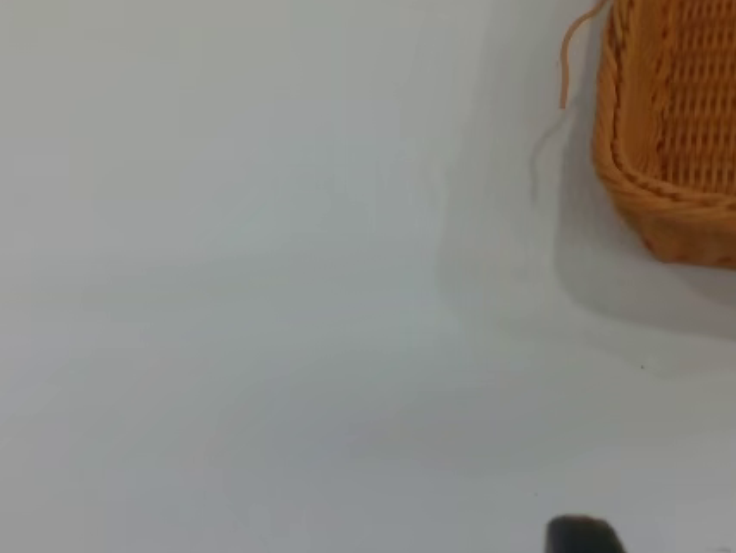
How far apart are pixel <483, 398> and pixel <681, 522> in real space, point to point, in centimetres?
I'd say 10.9 cm.
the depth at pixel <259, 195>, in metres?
Looks like 0.588 m.
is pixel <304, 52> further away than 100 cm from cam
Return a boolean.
false
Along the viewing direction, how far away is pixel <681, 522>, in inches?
Estimated at 18.5 in.
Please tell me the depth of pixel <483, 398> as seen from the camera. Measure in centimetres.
51.2 cm or so.
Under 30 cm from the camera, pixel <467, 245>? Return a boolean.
false
